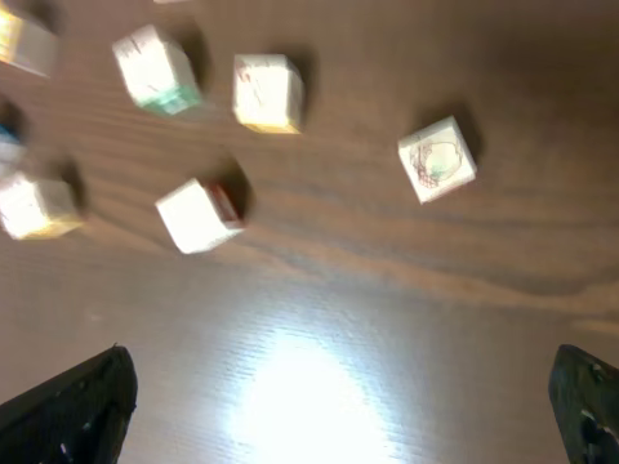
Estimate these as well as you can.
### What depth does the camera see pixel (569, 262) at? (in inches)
That's 8.4 inches.

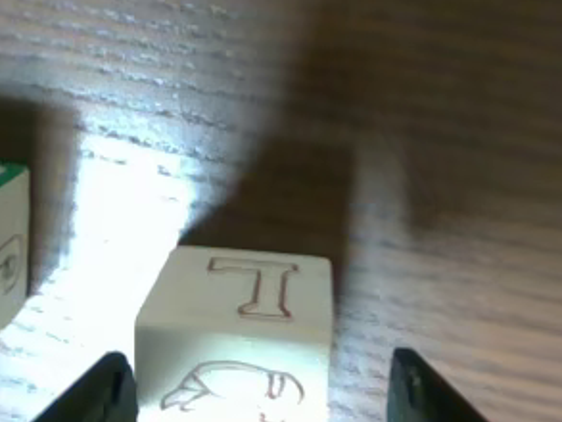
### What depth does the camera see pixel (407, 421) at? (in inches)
That's 3.6 inches.

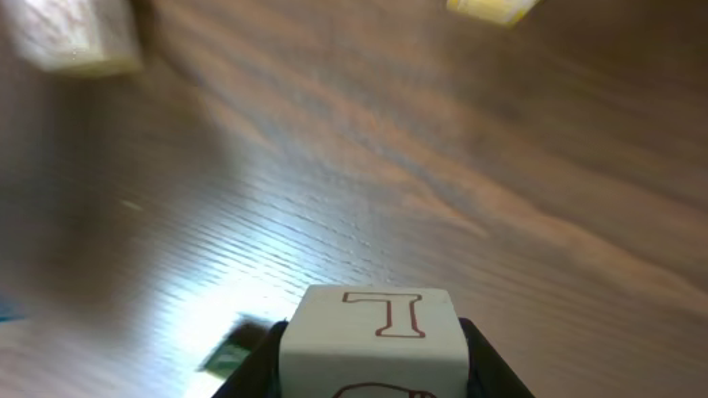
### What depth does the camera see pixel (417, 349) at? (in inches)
That's 2.7 inches.

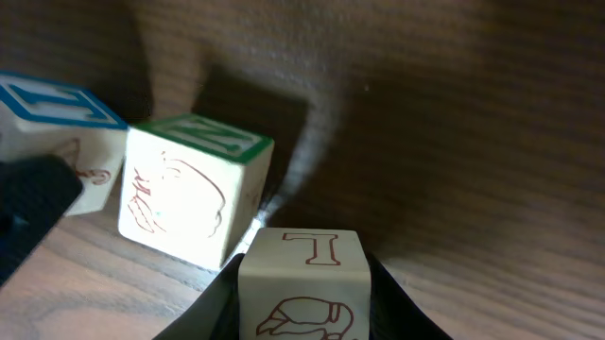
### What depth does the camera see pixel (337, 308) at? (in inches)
That's 2.8 inches.

